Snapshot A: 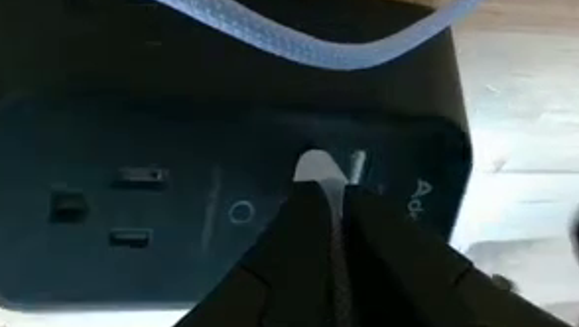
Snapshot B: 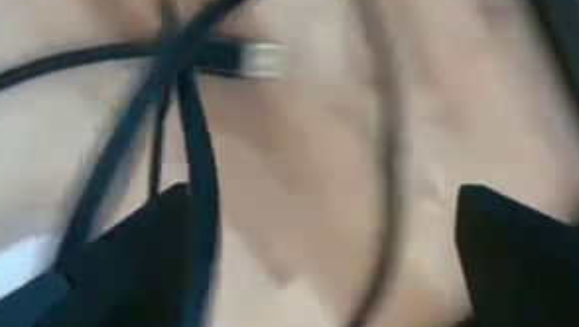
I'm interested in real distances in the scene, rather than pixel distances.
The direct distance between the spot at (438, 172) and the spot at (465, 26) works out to 6.7 cm.
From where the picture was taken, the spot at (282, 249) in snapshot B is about 27.7 cm away.
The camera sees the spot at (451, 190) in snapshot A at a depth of 14.5 cm.
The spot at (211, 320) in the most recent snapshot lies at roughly 27.7 cm from the camera.
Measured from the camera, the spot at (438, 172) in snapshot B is 29.4 cm away.
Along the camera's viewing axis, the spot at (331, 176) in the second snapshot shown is 27.5 cm out.
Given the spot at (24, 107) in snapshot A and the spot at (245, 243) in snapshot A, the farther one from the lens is the spot at (245, 243) in snapshot A.
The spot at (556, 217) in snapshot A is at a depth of 29.2 cm.
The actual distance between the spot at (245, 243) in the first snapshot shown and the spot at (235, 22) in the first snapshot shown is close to 4.6 cm.
